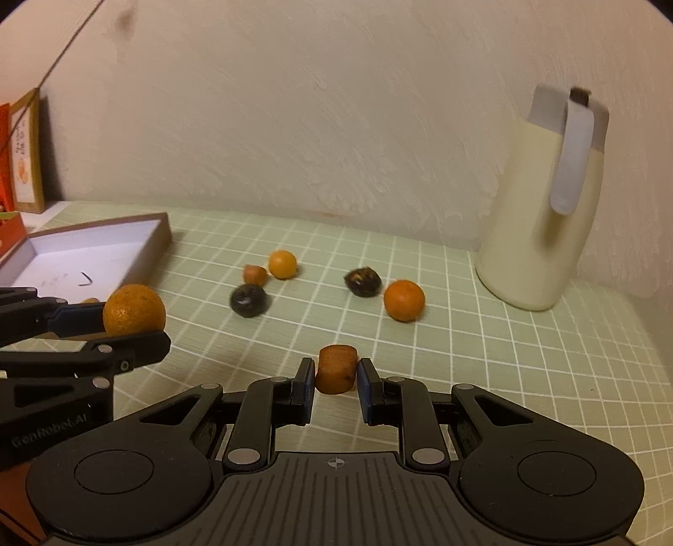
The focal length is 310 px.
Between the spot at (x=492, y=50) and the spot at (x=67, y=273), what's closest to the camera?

Looks like the spot at (x=492, y=50).

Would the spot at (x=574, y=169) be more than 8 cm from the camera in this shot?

yes

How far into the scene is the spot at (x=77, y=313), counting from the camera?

It's 13.4 cm away.

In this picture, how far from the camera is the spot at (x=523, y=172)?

Depth: 28.2 cm.

